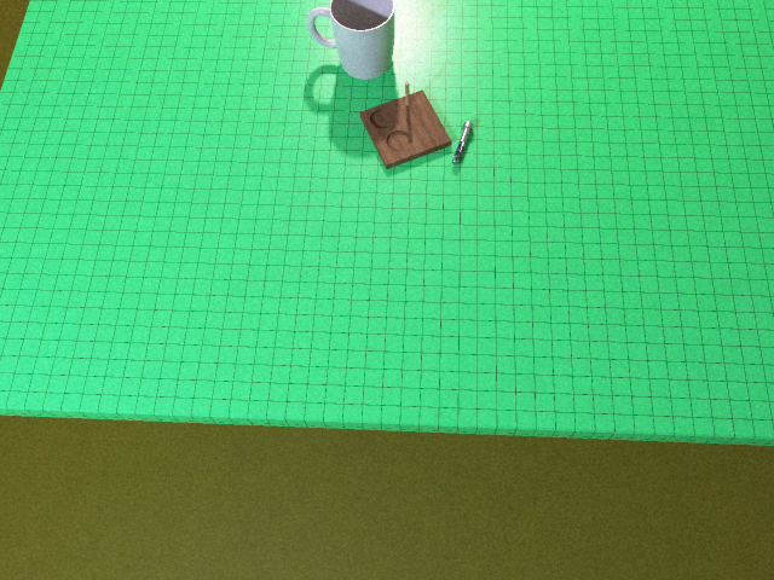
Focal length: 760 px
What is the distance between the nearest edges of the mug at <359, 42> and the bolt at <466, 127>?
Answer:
Approximately 12.3 centimeters
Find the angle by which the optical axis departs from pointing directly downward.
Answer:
Approximately 25 deg
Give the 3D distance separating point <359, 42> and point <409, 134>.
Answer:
Approximately 11.8 centimeters
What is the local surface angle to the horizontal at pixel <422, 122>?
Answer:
Approximately 0 deg
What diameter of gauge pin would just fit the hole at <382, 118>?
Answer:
Approximately 2.9 centimeters
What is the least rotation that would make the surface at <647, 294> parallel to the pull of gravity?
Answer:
Approximately 90 deg
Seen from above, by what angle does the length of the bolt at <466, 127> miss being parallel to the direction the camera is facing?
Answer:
Approximately 23 deg
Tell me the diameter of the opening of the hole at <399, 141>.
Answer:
Approximately 3.0 centimeters
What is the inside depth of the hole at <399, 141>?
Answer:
Approximately 0.3 centimeters
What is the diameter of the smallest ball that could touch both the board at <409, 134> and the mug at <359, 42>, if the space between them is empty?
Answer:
Approximately 4.5 centimeters
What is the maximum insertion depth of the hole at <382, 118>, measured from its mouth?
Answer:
Approximately 0.6 centimeters
